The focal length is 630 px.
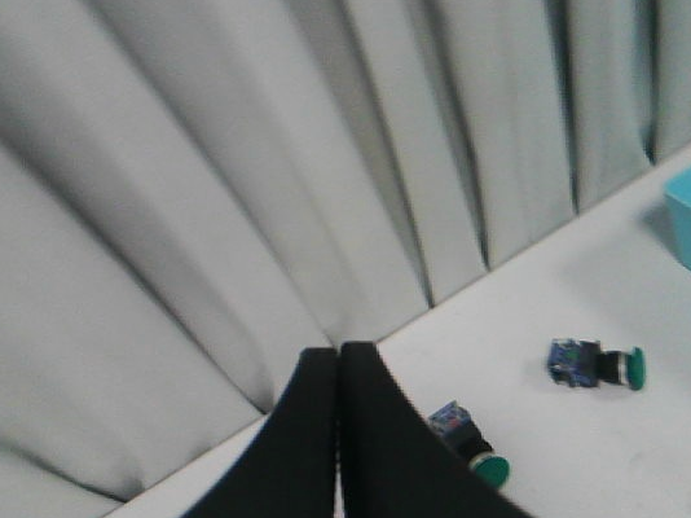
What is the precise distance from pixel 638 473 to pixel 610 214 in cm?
30.9

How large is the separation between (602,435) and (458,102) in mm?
319

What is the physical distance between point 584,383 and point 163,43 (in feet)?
1.506

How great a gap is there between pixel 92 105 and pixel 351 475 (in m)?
0.386

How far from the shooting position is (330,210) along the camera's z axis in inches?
21.74

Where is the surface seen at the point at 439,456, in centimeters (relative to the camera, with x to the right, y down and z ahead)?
(1.1, 2.3, 7.5)

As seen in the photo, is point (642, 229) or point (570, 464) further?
point (642, 229)

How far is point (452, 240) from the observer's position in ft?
2.139

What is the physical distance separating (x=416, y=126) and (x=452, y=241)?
15.9 cm

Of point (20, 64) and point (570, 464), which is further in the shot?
point (570, 464)

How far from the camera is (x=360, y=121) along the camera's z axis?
0.534 m

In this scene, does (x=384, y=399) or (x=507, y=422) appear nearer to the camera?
(x=384, y=399)

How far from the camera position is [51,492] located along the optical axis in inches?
24.42

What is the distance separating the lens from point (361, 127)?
0.539 m

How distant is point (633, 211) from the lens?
0.725m

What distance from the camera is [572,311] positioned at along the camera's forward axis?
2.182 ft

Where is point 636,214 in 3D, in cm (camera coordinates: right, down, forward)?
(33.1, -5.1, 72.2)

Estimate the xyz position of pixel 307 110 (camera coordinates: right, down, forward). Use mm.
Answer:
(-30, -115, 486)

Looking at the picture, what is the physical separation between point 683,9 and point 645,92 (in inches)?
3.95

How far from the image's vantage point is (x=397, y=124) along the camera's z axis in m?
0.524

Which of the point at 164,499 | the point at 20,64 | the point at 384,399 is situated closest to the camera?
the point at 384,399

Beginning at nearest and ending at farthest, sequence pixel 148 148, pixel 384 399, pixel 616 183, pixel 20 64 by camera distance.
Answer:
pixel 384 399 < pixel 20 64 < pixel 148 148 < pixel 616 183

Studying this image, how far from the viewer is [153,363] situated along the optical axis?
1.886 feet
